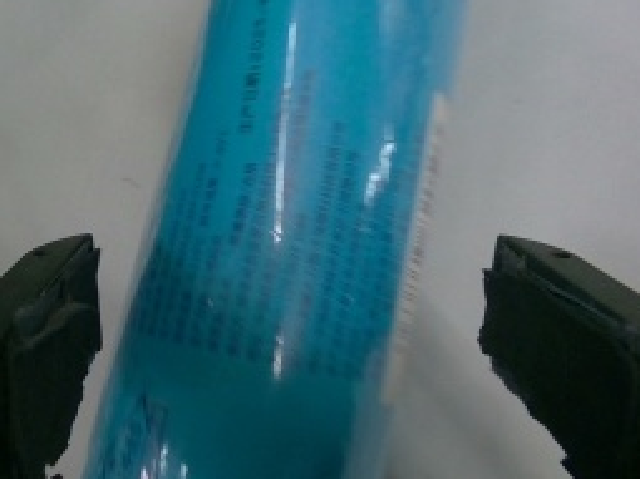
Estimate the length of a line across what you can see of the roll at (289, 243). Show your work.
Real size ~ 4.8 cm
Edges: (156, 215), (406, 269)
Size in the image = sqrt((406 - 156)**2 + (269 - 215)**2) = 256 px
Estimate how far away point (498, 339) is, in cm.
9.3
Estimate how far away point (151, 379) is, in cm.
9.6
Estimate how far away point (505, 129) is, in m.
0.14
